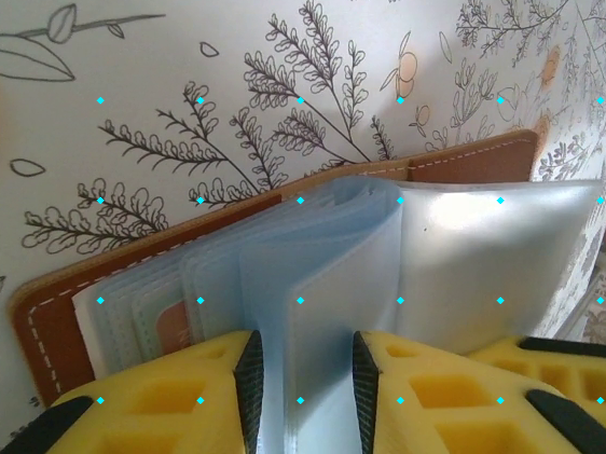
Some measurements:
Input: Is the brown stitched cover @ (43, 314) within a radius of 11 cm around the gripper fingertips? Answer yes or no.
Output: Yes
